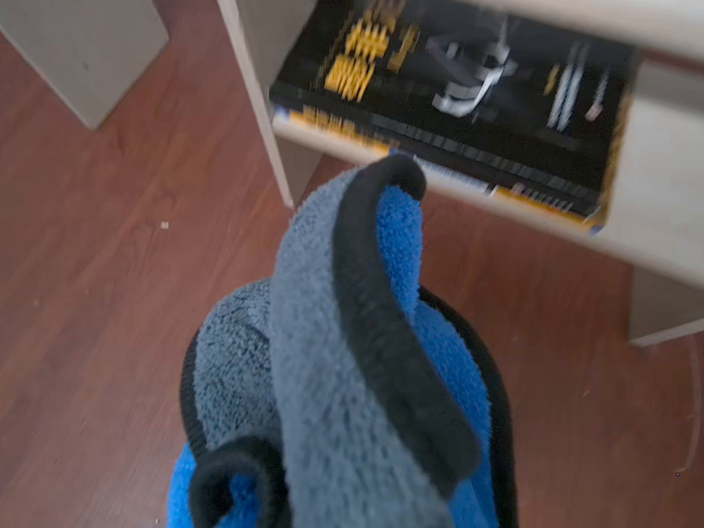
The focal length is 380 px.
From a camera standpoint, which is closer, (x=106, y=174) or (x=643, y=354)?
(x=643, y=354)

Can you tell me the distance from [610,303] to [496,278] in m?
0.10

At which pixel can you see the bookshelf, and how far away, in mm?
(689, 180), 233 mm

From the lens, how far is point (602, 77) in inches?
8.78

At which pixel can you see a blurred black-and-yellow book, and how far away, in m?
(457, 93), 0.223 m

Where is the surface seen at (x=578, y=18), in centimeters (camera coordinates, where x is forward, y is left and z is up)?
(13.0, -8.3, 8.4)

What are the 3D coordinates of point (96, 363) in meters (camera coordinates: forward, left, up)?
(0.337, 0.224, -0.079)

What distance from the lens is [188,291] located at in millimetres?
356

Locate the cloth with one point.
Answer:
(343,364)

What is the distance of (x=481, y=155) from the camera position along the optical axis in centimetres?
21.3

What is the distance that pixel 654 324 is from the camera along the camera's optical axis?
0.989 feet

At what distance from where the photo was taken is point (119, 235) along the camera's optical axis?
0.38 m

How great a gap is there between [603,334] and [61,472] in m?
0.46

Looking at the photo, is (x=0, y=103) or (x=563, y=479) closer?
(x=563, y=479)

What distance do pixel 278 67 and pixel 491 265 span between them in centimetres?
24.9

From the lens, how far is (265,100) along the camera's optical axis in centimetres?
23.9

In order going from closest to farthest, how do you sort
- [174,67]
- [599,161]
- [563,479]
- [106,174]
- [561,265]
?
[599,161]
[563,479]
[561,265]
[106,174]
[174,67]

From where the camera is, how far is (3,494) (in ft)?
1.00

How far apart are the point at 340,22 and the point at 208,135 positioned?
0.23 meters

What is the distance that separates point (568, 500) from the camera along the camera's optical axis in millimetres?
297
